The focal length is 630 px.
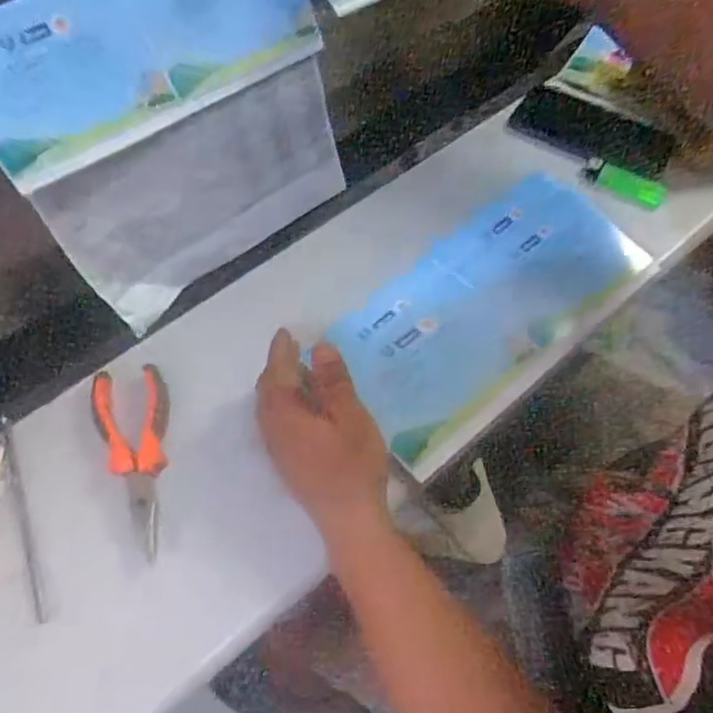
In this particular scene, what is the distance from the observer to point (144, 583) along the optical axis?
433 mm

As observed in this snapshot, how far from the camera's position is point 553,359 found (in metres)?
0.524

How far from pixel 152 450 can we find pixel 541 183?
44.1 centimetres

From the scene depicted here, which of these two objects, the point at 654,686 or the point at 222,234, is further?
the point at 222,234

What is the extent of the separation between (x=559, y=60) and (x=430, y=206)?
29.6 centimetres

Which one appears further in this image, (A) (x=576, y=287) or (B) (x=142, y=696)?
(A) (x=576, y=287)

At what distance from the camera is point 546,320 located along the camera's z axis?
1.760ft

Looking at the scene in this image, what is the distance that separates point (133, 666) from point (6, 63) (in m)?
0.432

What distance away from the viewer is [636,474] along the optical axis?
50.2 cm

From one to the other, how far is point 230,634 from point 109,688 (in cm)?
8.0

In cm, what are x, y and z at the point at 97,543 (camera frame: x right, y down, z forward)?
(-18.3, 13.2, 44.2)

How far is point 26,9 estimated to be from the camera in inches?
18.07

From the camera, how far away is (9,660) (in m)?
0.408

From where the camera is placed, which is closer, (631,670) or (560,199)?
(631,670)

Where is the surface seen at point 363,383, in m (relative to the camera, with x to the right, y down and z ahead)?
(0.006, 0.022, 0.498)

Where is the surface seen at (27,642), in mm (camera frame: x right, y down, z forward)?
(-216, 188, 413)

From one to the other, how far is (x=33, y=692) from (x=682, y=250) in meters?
0.637

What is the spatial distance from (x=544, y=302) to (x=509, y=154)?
0.629 feet

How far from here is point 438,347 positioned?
0.518 metres

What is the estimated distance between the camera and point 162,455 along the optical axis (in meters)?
0.471

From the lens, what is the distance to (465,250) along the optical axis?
567mm

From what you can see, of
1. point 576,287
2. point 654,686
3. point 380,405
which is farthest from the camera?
point 576,287

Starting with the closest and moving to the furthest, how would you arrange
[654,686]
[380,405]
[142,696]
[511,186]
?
[654,686] → [142,696] → [380,405] → [511,186]
